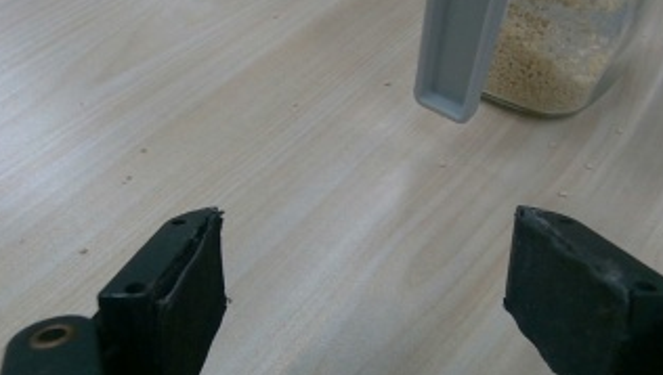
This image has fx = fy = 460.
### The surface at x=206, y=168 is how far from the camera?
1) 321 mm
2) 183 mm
2

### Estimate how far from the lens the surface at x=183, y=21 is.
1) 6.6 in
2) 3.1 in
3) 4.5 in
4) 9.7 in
4

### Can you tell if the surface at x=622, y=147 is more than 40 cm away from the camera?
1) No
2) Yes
1

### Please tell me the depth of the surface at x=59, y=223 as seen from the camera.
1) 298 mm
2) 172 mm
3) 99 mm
2

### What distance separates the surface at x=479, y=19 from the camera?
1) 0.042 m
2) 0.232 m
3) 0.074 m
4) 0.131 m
4

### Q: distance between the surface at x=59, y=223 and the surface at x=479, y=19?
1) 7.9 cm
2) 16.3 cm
2

